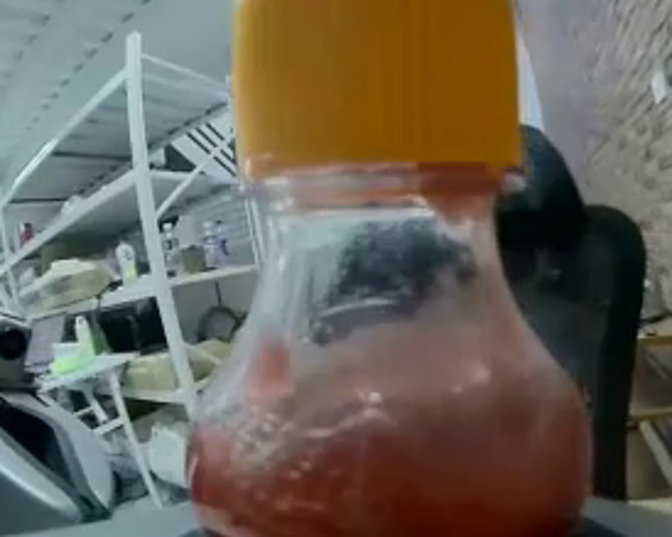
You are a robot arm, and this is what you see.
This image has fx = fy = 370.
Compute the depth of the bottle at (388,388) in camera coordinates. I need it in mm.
57 mm
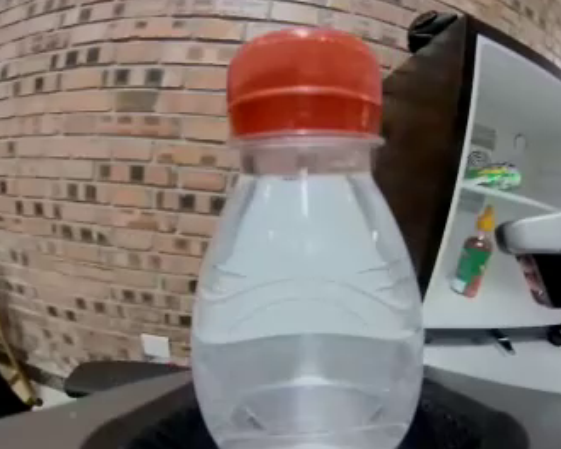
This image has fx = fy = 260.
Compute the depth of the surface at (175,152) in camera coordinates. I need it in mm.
597 mm
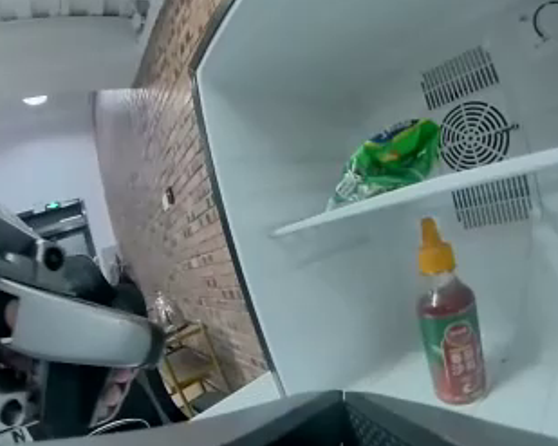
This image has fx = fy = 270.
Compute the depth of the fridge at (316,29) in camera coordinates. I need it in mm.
245 mm
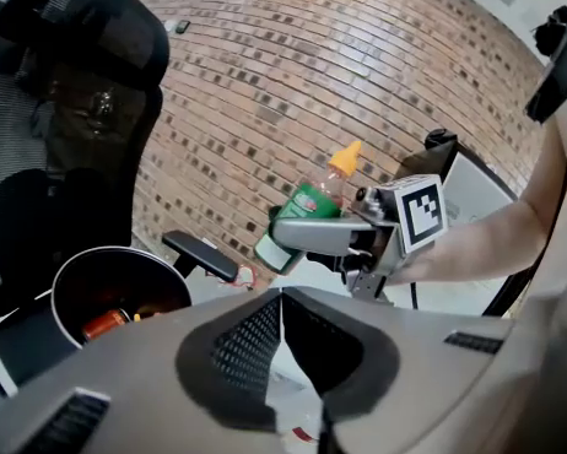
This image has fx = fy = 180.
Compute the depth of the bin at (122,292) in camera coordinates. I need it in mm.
324 mm
